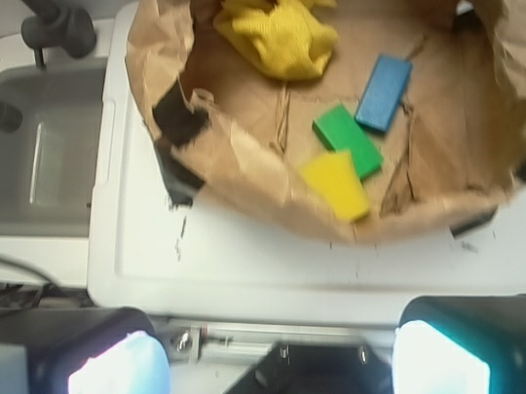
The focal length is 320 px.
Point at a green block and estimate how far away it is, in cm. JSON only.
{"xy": [348, 139], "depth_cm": 26.3}
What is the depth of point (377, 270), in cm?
26.8
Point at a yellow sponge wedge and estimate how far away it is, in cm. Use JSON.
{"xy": [336, 184], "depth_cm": 24.2}
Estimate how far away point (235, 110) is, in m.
0.287
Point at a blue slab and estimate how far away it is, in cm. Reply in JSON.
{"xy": [384, 93], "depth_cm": 26.2}
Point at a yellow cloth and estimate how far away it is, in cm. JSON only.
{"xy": [277, 30], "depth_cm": 24.1}
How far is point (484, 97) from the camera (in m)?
0.255
